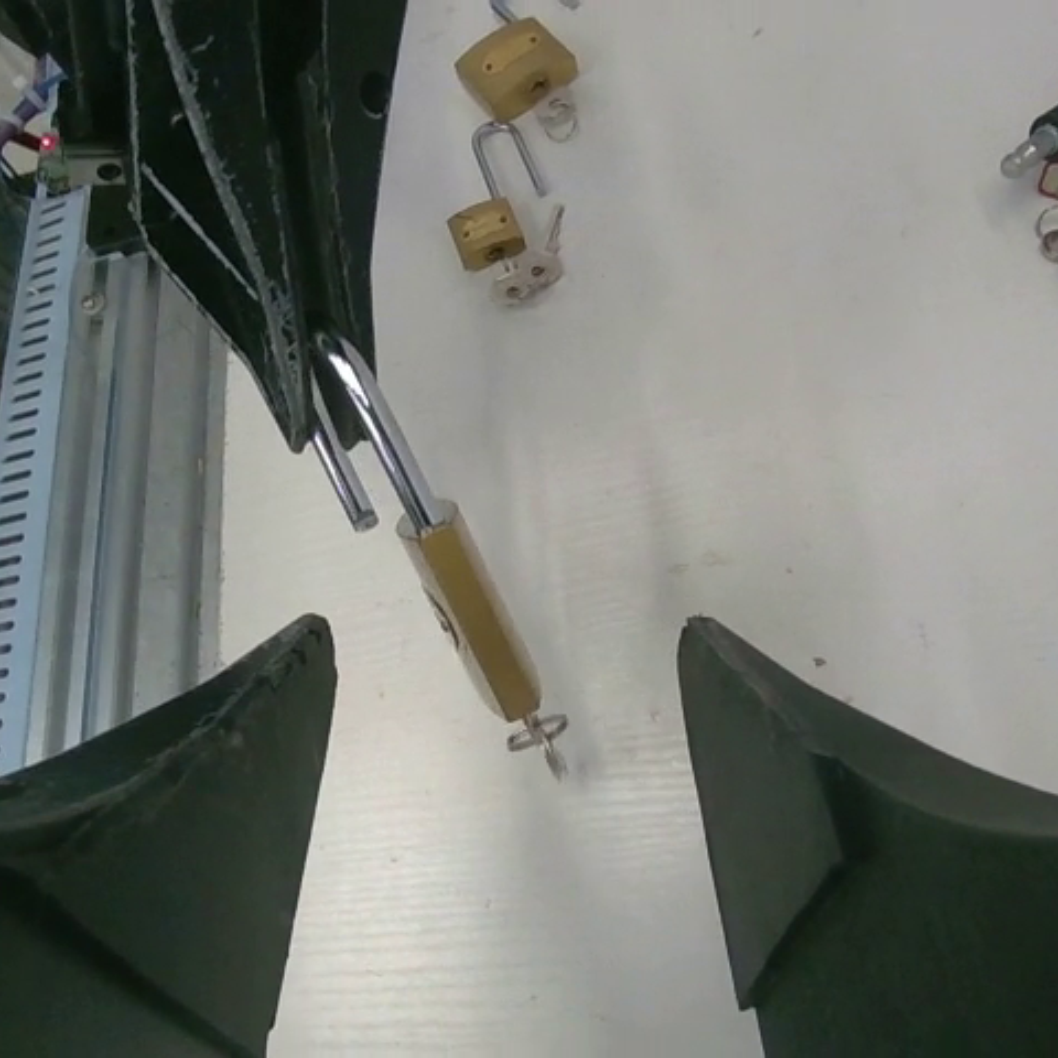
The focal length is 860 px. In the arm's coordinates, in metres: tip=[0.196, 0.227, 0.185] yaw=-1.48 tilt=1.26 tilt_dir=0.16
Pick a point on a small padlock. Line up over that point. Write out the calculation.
Small padlock: pixel (521, 65)
Where the gripper would land: (612, 757)
Error right in the picture ≈ -0.030 m
Error up in the picture ≈ 0.322 m
Picture right, in the arm's axes = (cos(yaw), sin(yaw)) = (cos(-1.48), sin(-1.48)) = (0.091, -0.996)
Picture up, in the arm's axes = (-sin(yaw), cos(yaw)) = (0.996, 0.091)
Move = error right × picture right + error up × picture up = -0.030 × (0.091, -0.996) + 0.322 × (0.996, 0.091) = (0.318, 0.059) m
New position = tip + move = (0.196, 0.227) + (0.318, 0.059) = (0.514, 0.286) m
Length of the move = √(0.318² + 0.059²) = 0.323 m
Lined up already (within 0.02 m)? 0.323 ≥ 0.02, so no
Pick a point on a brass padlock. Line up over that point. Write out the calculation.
Brass padlock: pixel (486, 232)
Where the gripper would land: (612, 757)
Error right in the picture ≈ -0.046 m
Error up in the picture ≈ 0.229 m
Picture right, in the arm's axes = (cos(yaw), sin(yaw)) = (cos(-1.48), sin(-1.48)) = (0.091, -0.996)
Picture up, in the arm's axes = (-sin(yaw), cos(yaw)) = (0.996, 0.091)
Move = error right × picture right + error up × picture up = -0.046 × (0.091, -0.996) + 0.229 × (0.996, 0.091) = (0.224, 0.067) m
New position = tip + move = (0.196, 0.227) + (0.224, 0.067) = (0.420, 0.294) m
Length of the move = √(0.224² + 0.067²) = 0.234 m
Lined up already (within 0.02 m)? 0.234 ≥ 0.02, so no
